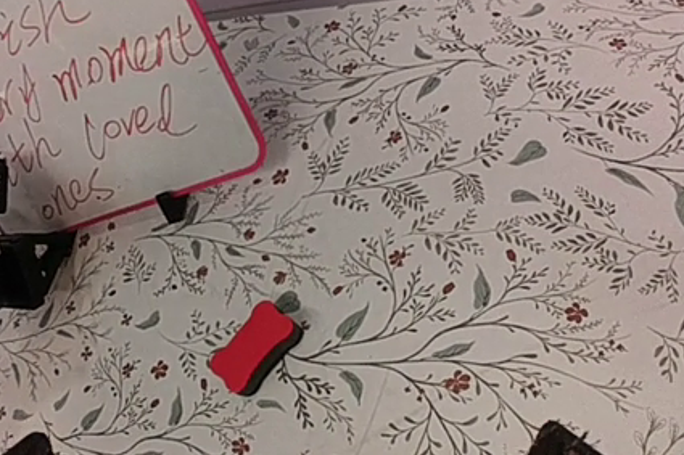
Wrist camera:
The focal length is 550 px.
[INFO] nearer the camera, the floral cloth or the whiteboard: floral cloth
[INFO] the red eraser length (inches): 2.6
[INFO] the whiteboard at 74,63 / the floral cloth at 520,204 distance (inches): 15.2
